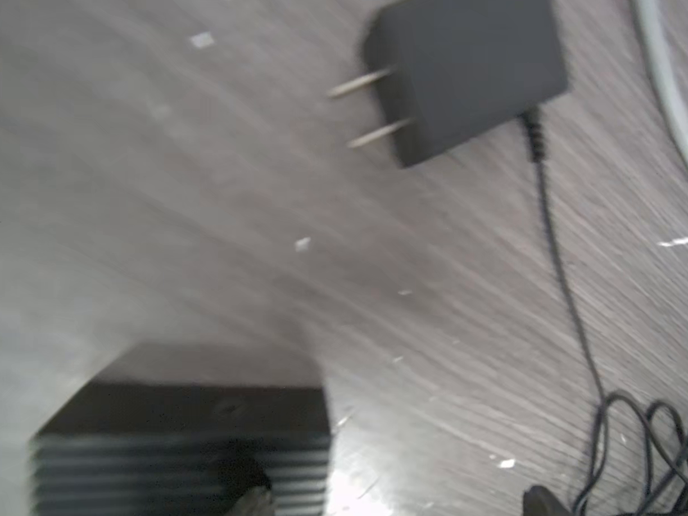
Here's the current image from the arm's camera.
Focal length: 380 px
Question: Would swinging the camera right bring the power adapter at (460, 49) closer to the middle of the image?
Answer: yes

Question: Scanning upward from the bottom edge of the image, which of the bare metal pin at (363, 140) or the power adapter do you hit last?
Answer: the power adapter

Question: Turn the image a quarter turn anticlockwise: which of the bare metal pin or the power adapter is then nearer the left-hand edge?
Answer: the power adapter

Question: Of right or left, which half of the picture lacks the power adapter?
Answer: left

